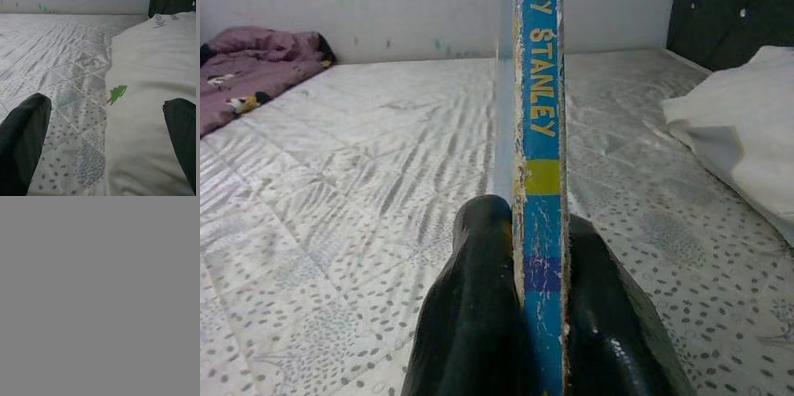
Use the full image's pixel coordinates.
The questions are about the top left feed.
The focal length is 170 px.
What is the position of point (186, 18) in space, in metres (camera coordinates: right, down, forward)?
(0.232, -0.210, 0.460)

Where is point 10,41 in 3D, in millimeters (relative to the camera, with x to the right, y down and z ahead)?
(-442, -286, 856)

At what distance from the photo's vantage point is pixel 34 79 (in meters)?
0.560

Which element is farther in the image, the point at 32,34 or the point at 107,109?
the point at 32,34

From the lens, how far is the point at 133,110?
0.886 feet

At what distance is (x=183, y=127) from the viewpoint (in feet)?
0.275

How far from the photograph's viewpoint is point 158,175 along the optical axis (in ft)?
0.758

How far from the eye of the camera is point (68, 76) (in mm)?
579

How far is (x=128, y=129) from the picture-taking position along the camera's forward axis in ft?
0.851

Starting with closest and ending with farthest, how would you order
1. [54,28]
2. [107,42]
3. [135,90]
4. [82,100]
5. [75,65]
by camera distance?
[135,90] < [82,100] < [75,65] < [107,42] < [54,28]

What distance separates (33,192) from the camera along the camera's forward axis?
0.908 feet

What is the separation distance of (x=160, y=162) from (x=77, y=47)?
2.217 ft

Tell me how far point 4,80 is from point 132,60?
0.418 metres

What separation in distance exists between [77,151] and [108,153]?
0.083 metres

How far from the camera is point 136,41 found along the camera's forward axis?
0.438 metres

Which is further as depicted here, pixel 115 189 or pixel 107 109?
pixel 107 109

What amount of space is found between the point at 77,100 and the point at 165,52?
9.95 inches
